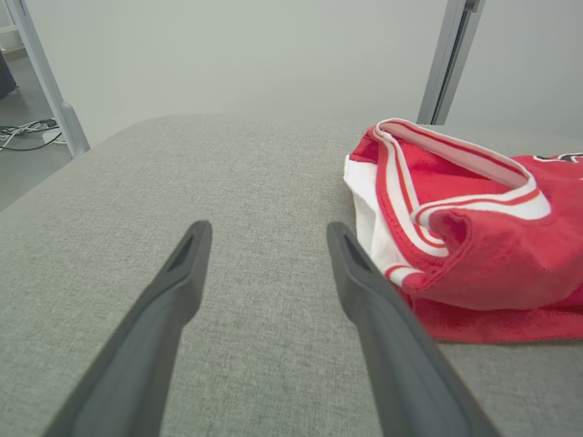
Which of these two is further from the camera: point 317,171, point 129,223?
Point 317,171 is the farther one.
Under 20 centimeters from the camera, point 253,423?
yes
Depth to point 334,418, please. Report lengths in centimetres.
Depth: 14.4 centimeters.
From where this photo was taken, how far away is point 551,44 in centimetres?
56.6 centimeters or so.
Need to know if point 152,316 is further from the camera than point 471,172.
no
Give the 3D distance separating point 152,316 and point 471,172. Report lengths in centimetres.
Roughly 23.0 centimeters.
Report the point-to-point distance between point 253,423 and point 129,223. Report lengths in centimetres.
Estimated: 18.2 centimeters.
